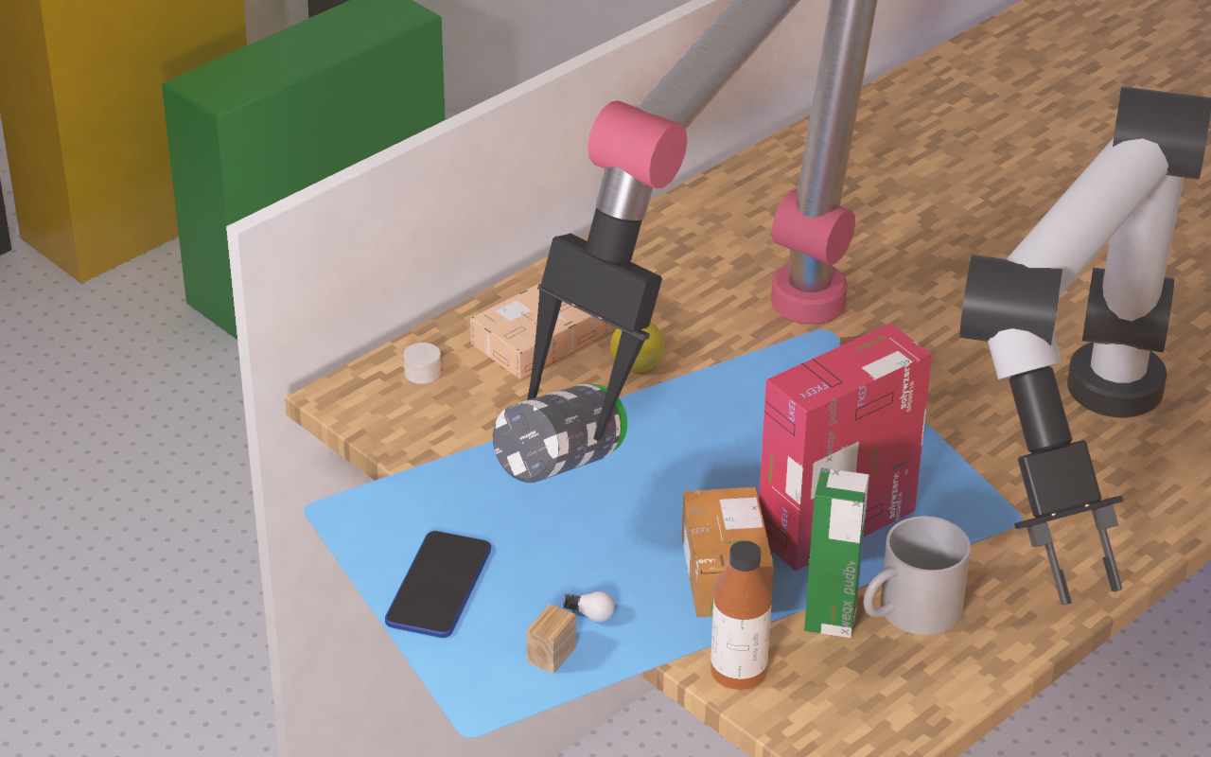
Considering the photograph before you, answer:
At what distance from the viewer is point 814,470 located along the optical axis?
2612 mm

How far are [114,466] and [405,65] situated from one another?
87.0 centimetres

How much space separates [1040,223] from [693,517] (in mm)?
461

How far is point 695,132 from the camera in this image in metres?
3.312

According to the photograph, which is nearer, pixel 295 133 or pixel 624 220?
pixel 624 220

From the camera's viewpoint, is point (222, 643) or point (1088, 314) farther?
point (222, 643)

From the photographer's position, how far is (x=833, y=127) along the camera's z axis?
114.27 inches

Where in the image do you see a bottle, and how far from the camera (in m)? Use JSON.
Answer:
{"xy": [741, 620], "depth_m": 2.492}

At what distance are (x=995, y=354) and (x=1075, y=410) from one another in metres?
0.409

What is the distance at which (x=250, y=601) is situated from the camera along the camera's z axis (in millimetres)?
4024

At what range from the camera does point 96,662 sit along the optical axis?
3.914 meters

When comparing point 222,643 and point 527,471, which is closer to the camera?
point 527,471

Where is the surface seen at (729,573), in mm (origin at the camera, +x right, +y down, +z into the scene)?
(120, 188, 2483)

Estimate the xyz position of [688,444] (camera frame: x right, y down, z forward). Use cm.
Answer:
(9.1, 7.3, 284.8)

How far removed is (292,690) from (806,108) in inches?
40.46

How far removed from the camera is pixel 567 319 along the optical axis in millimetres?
2965

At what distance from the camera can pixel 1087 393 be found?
2.888 metres

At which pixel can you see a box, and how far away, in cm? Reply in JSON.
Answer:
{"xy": [835, 552], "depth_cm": 254.1}

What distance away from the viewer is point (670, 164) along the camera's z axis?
2.524m
